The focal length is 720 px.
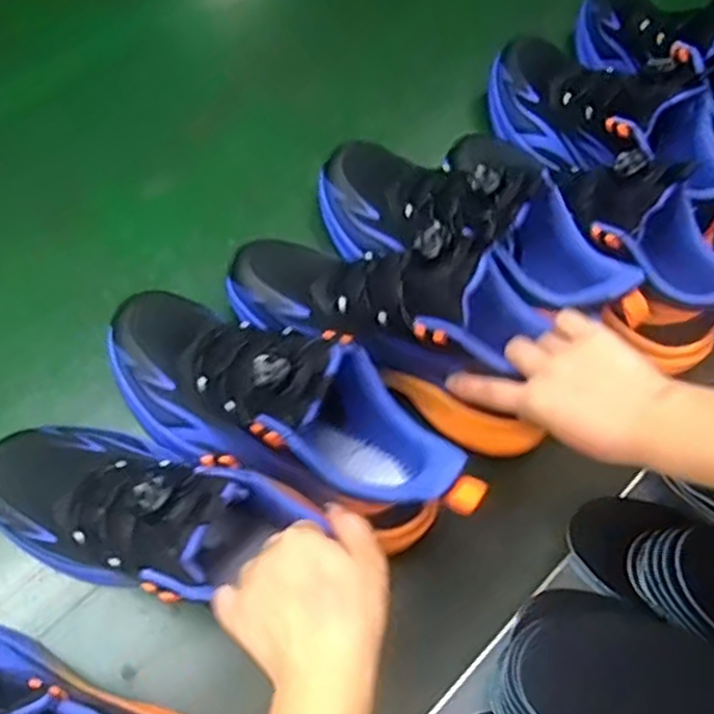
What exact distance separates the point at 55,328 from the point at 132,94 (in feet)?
0.849

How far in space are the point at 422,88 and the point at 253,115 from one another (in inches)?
7.11

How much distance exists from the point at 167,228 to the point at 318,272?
16.8cm

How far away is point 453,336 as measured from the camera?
45.5 centimetres

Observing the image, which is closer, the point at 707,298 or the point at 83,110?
the point at 707,298

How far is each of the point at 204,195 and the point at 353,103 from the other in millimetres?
182

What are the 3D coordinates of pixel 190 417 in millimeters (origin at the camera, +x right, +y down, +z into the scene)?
(-112, 41, 481)

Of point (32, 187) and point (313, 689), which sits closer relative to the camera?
point (313, 689)

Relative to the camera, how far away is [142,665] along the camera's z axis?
1.490 ft

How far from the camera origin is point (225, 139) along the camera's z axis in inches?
26.00

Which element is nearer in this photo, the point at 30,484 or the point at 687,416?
the point at 687,416

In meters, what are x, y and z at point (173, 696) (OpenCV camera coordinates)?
(-0.119, 0.220, 0.453)

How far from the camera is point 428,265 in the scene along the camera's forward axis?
18.22 inches

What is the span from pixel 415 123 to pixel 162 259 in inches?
11.47

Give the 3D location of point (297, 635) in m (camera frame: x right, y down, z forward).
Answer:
(-0.027, 0.127, 0.323)

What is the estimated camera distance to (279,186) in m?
0.642

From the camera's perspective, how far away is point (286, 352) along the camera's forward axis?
416 mm

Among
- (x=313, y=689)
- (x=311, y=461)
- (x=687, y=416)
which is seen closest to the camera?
(x=313, y=689)

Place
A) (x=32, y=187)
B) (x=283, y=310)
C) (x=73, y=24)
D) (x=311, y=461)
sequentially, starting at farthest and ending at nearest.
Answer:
(x=73, y=24) > (x=32, y=187) > (x=283, y=310) > (x=311, y=461)

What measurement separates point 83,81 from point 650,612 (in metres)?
0.654

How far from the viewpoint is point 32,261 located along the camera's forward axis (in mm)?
570

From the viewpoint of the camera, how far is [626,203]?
20.50 inches

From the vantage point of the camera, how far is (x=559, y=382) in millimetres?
419
